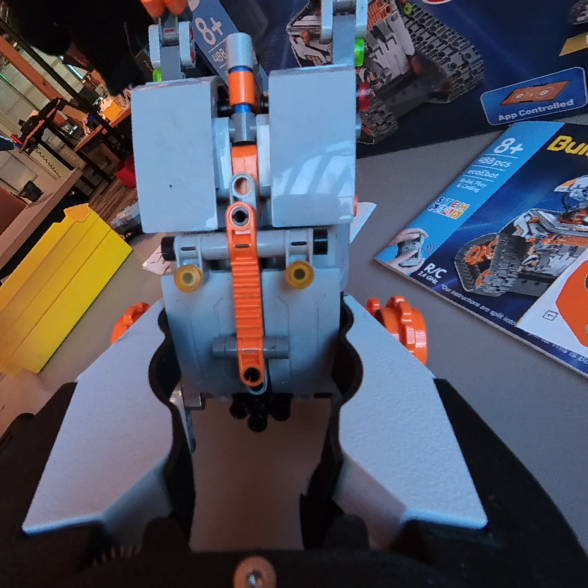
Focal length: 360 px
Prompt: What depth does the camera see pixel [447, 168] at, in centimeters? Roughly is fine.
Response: 29 centimeters or so.

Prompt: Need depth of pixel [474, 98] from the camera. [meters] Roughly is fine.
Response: It's roughly 0.27 meters from the lens.

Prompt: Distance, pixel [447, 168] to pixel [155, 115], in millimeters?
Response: Looks like 238 millimeters.

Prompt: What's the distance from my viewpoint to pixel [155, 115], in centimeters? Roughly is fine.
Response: Approximately 10 centimeters.

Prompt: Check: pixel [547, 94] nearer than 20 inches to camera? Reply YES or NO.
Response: YES

